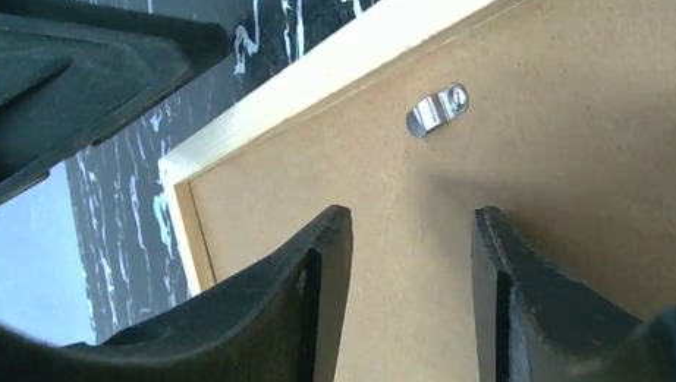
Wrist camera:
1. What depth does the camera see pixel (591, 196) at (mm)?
I'd estimate 124mm.
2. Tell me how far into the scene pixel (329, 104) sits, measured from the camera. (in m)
Close to 0.20m.
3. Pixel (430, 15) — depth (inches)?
5in or so.
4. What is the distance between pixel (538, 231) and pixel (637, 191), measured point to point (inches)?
I get 1in.
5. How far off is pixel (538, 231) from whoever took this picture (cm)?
14cm.
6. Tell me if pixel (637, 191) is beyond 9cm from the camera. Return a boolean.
True
